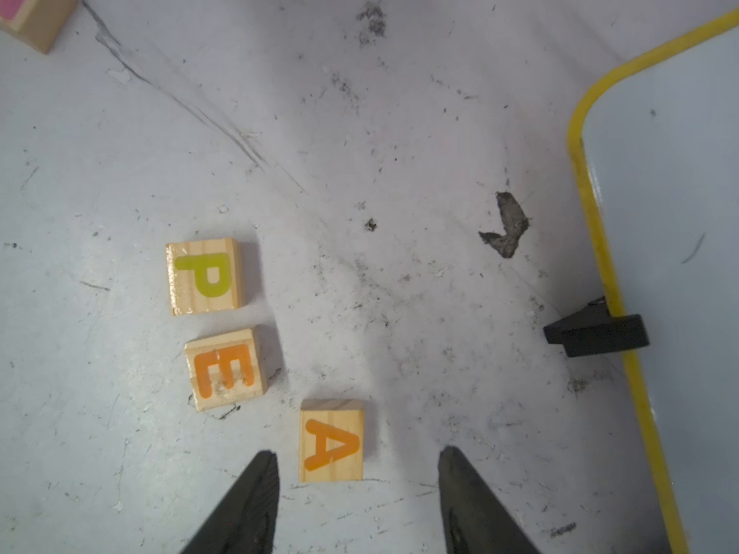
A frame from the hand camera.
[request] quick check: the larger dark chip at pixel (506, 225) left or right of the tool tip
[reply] Right
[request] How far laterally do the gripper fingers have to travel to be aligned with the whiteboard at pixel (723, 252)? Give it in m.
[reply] 0.148 m right
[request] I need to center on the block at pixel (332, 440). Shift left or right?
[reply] Left
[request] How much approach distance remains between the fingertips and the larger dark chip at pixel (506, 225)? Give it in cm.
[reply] 10.6 cm
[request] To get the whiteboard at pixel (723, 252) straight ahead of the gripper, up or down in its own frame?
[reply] Up
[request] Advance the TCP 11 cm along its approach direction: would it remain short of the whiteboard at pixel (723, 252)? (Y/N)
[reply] N
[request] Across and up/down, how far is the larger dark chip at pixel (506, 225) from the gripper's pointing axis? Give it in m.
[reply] 0.079 m right and 0.036 m up
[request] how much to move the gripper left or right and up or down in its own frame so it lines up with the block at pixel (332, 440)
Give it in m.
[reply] 0.011 m left and 0.039 m down
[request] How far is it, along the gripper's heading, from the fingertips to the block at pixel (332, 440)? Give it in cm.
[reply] 4.1 cm
